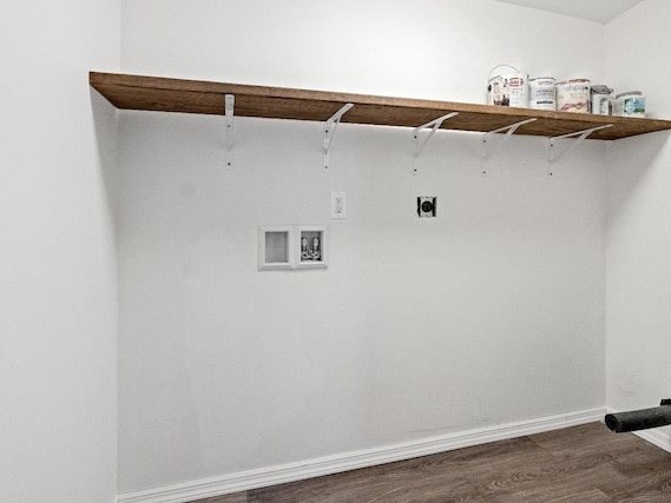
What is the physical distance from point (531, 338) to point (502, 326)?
20 centimetres

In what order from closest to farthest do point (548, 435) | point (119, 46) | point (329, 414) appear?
point (119, 46)
point (329, 414)
point (548, 435)

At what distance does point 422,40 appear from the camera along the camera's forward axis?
2.03 metres

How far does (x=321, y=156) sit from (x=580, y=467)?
1.93m

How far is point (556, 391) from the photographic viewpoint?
2.34m

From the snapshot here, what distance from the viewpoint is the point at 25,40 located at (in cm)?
84

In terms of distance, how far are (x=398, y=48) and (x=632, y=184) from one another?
4.95 ft

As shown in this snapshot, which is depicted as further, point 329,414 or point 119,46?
point 329,414

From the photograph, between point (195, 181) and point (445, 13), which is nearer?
point (195, 181)

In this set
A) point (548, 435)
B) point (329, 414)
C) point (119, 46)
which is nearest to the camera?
point (119, 46)

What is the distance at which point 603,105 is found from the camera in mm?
2107

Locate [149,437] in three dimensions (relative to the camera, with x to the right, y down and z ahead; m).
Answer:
(-0.77, 0.77, 1.68)

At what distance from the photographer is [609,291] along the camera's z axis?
243 cm

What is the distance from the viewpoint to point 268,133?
180 cm

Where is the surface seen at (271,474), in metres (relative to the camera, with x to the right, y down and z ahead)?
(-0.29, 1.00, 1.83)

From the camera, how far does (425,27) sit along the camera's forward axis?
2031 millimetres

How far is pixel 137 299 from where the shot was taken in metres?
1.66

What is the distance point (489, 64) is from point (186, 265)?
72.0 inches

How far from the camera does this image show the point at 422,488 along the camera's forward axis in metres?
1.82

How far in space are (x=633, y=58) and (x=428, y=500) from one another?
8.21 feet

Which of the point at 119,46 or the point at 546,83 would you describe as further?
the point at 546,83

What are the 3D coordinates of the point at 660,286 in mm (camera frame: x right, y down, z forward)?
(1698, 184, 2157)

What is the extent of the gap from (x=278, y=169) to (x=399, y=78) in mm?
760
